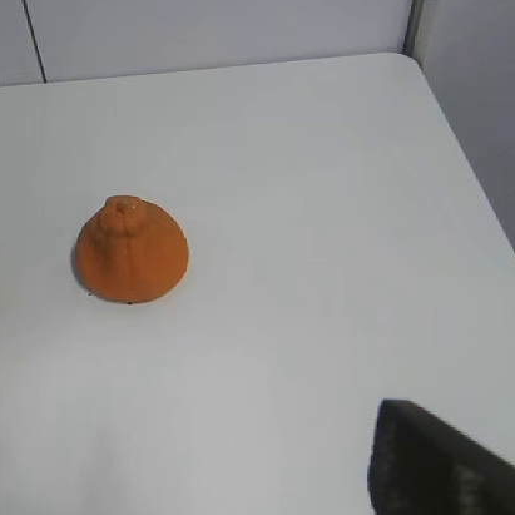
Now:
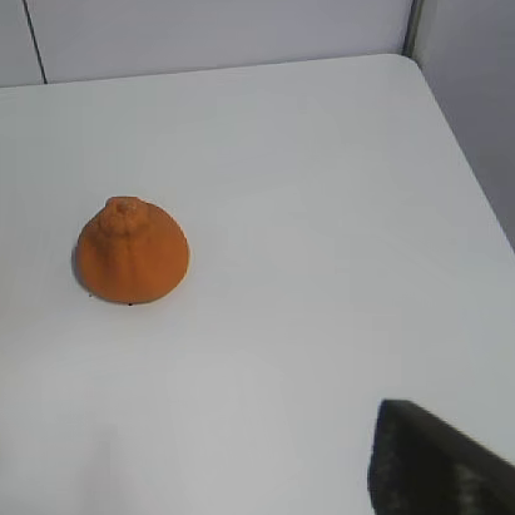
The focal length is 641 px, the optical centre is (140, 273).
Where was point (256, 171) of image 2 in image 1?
[257, 149]
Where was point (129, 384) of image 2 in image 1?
[128, 363]
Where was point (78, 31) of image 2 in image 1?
[76, 8]
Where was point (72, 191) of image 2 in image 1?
[69, 170]
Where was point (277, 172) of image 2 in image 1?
[279, 150]
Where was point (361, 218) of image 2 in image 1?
[365, 196]
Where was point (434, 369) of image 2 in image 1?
[439, 347]
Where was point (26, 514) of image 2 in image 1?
[22, 494]
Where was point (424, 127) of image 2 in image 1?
[429, 105]
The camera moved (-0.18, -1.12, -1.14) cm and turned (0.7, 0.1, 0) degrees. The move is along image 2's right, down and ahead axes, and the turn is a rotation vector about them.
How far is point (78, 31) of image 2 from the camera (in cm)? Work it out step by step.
In image 1: (76, 8)
Lens distortion: small
With the camera's turn undone = (76, 8) rotated by (-0.7, -0.1, 0) degrees = (75, 17)
Parallax in y = 17 - 31 = -14 px
Pixels from centre = 17 - 273 = -256 px
Depth = (focal length * move down - pixels from centre * move ahead) / parallax = (641 * (-1.12) - (-256) * (-1.14)) / (-14) = (-717.92 - 291.84) / (-14) = -1009.76 / (-14) = 72.1 cm
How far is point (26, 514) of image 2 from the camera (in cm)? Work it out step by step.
In image 1: (22, 494)
Lens distortion: small
With the camera's turn undone = (22, 494) rotated by (-0.7, -0.1, 0) degrees = (20, 503)
Parallax in y = 503 - 514 = -11 px
Pixels from centre = 503 - 273 = 230 px
Depth = (focal length * move down - pixels from centre * move ahead) / parallax = (641 * (-1.12) - 230 * (-1.14)) / (-11) = (-717.92 - (-262.2)) / (-11) = -455.72 / (-11) = 41.4 cm
